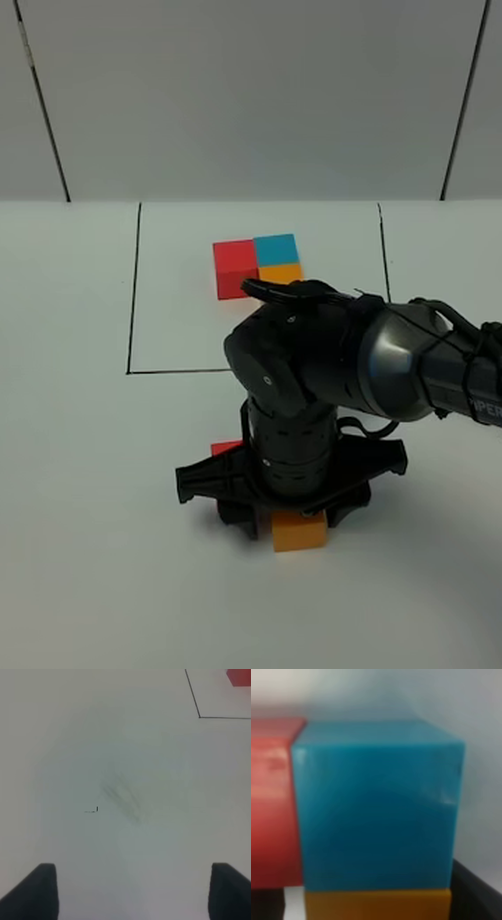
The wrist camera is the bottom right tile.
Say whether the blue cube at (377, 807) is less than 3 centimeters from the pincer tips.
no
